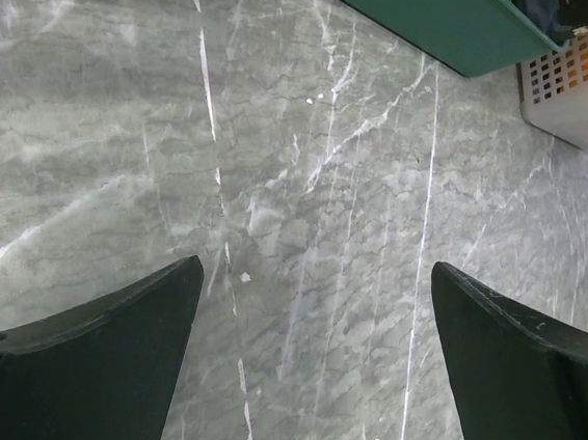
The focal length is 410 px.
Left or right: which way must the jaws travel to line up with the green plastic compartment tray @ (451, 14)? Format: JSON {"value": "right"}
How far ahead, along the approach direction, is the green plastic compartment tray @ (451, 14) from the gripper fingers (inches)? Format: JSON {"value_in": 8.6}
